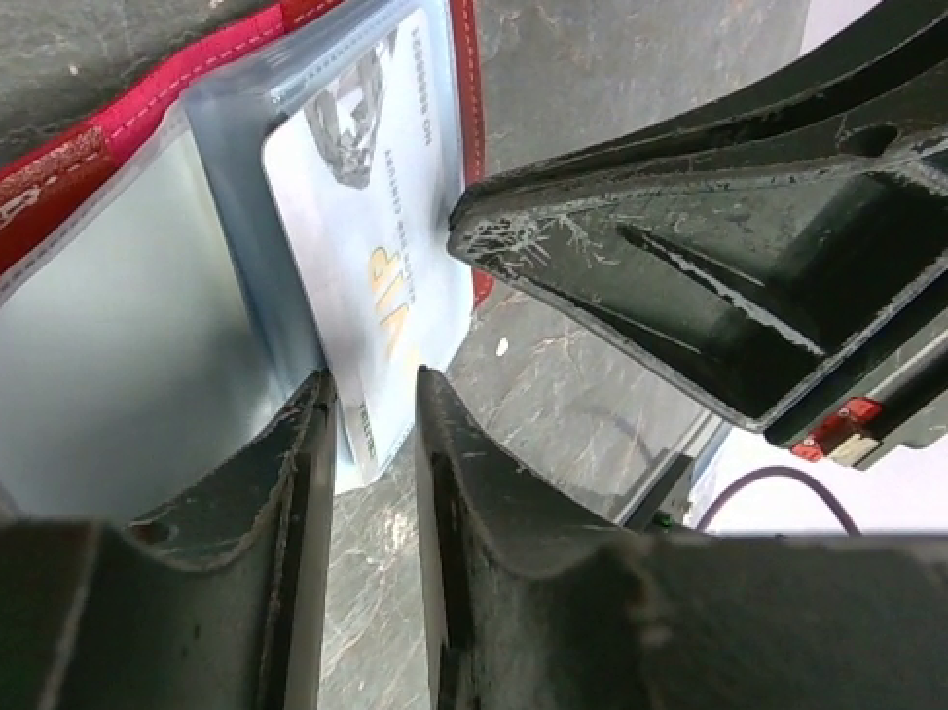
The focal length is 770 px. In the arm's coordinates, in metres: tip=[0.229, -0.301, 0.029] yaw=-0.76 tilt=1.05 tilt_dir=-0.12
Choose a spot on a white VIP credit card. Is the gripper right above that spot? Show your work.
White VIP credit card: pixel (364, 193)
Going straight down, the gripper lands at: (288, 368)
Gap right in the picture ≈ 0.001 m
Gap up in the picture ≈ 0.040 m
Picture right, in the arm's axes = (cos(yaw), sin(yaw)) = (cos(-0.76), sin(-0.76)) = (0.725, -0.689)
Picture up, in the arm's axes = (-sin(yaw), cos(yaw)) = (0.689, 0.725)
Move = gap right × picture right + gap up × picture up = 0.001 × (0.725, -0.689) + 0.040 × (0.689, 0.725) = (0.028, 0.028) m
Target = tip + move = (0.229, -0.301) + (0.028, 0.028) = (0.257, -0.273) m
Length of the move = √(0.028² + 0.028²) = 0.040 m
Lined up (within 0.02 m)? 0.040 ≥ 0.02, so no
